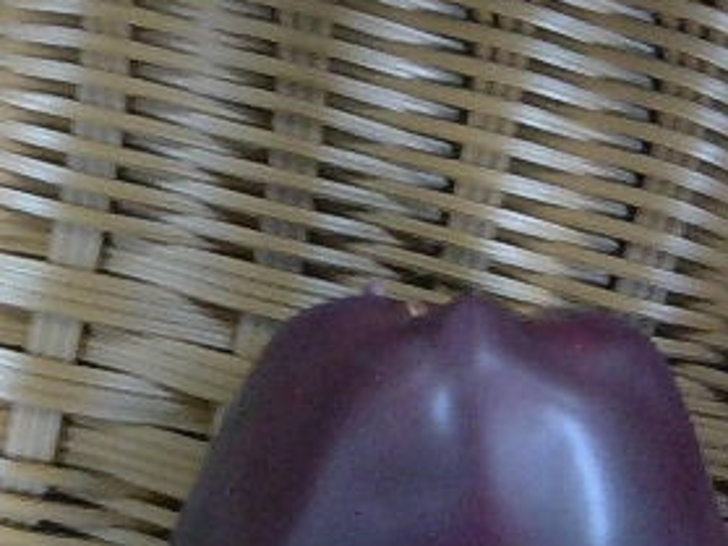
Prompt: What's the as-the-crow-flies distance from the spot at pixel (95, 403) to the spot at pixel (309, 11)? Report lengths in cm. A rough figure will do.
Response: 8 cm.

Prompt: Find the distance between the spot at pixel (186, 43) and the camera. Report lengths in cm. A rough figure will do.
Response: 20 cm.

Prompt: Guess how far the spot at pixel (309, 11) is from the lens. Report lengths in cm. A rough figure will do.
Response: 20 cm.

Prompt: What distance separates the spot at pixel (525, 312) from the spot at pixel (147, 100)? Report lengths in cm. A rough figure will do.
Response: 7 cm.

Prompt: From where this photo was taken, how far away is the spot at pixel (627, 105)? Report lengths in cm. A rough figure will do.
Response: 21 cm.

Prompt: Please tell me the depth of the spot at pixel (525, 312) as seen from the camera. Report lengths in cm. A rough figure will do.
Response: 21 cm.

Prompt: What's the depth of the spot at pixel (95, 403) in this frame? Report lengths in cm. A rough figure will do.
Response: 21 cm.

